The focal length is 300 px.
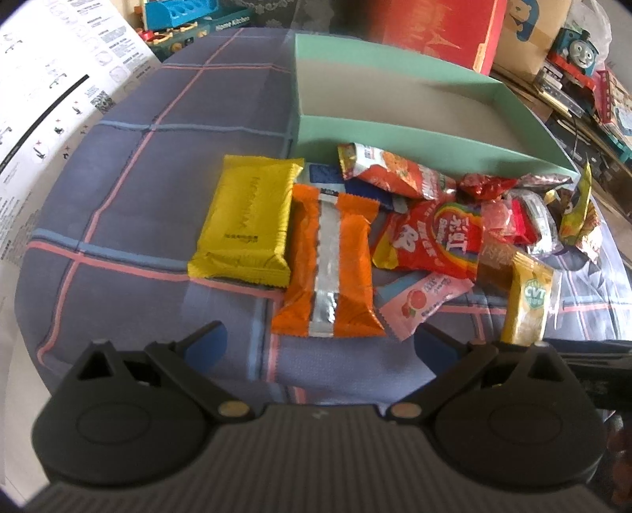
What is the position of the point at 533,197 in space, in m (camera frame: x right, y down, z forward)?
(0.237, -0.062, 0.256)

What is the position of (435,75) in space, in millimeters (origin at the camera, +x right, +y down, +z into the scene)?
(193, -293, 392)

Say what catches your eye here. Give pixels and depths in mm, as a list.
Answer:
- orange packet (330,272): 182 mm
- mint-green box (430,143): 243 mm

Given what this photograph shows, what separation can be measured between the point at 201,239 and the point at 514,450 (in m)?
0.195

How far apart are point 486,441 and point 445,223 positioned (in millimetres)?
197

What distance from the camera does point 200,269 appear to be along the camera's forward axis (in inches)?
7.34

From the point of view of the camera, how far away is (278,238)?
0.620 feet

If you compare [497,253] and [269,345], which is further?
[497,253]

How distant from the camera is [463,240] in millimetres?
203

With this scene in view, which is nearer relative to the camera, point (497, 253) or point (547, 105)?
point (497, 253)

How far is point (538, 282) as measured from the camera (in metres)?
0.188

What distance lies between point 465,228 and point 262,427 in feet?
0.684

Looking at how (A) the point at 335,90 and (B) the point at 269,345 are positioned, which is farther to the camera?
(A) the point at 335,90

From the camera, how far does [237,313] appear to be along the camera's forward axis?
179mm

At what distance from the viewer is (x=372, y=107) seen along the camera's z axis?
1.092 ft

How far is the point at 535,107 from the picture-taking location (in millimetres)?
661

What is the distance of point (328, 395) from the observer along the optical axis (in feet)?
0.526

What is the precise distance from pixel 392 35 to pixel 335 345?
2.472ft
